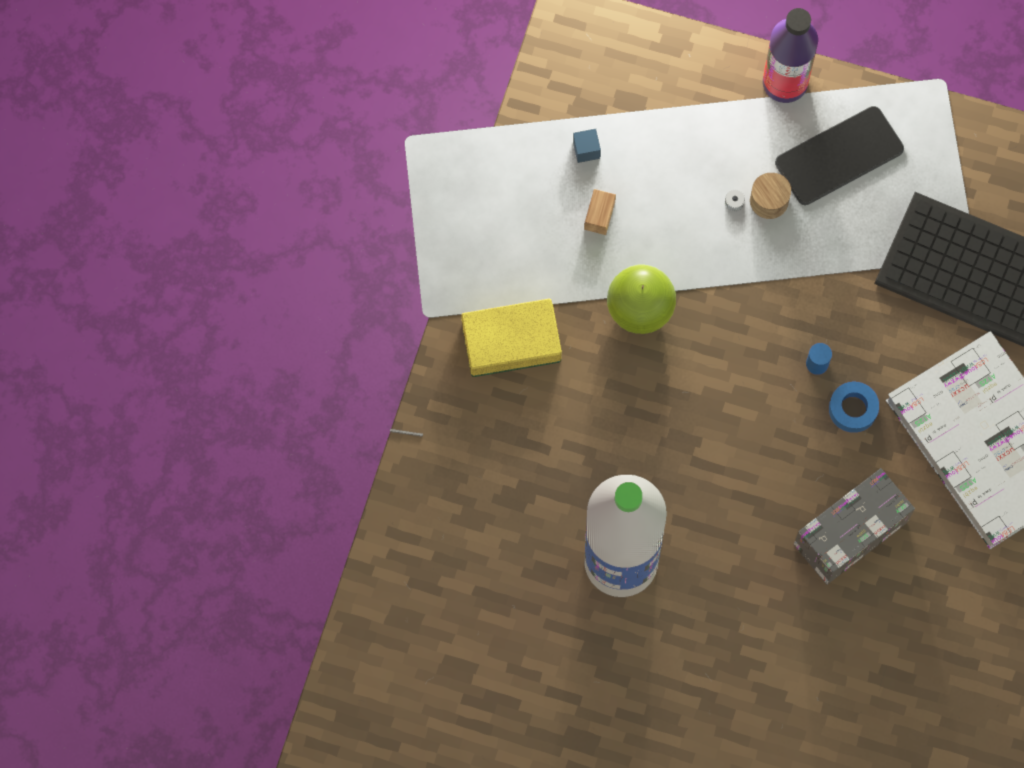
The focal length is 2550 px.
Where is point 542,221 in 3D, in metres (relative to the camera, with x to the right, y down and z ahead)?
(0.038, -0.202, 3.180)

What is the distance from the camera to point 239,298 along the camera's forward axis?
401.4 centimetres

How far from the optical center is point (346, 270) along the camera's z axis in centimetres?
402.5

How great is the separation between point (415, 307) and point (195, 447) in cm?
40.6

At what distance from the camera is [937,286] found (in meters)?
3.129

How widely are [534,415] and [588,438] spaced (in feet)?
0.235

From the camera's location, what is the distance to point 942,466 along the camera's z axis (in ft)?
10.021

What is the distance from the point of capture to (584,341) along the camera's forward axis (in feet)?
10.284

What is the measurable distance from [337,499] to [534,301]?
0.898 metres

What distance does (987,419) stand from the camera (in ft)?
10.075

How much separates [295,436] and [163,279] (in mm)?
336

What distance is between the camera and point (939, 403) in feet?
10.097

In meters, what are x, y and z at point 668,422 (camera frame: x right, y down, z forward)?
(0.190, 0.047, 3.103)

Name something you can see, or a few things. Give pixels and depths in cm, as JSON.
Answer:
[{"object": "cylinder", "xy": [818, 358], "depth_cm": 308.1}, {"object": "block", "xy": [599, 212], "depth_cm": 315.4}]

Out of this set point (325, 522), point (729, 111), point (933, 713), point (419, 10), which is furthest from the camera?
point (419, 10)

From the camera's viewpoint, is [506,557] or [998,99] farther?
[998,99]

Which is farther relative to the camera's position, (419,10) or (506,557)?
(419,10)

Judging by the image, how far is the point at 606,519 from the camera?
2797mm
